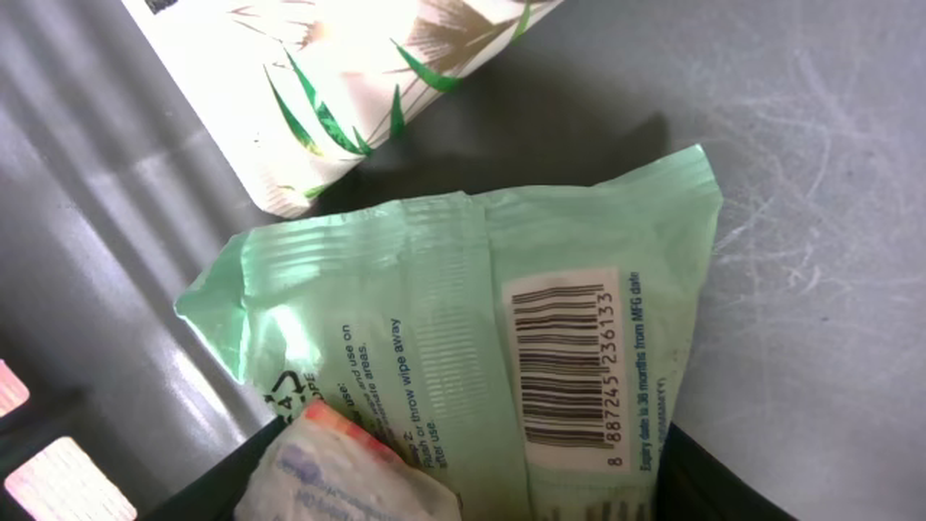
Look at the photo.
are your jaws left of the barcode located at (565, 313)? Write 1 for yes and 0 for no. 1
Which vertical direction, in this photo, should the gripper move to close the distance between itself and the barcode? up
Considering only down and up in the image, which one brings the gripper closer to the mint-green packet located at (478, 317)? up
